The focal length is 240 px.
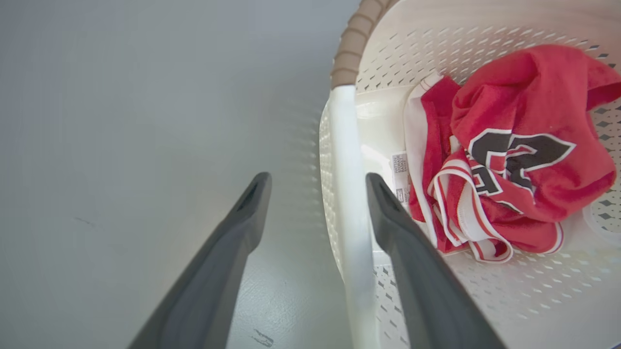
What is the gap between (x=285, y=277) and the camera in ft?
0.711

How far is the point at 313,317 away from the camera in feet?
0.706
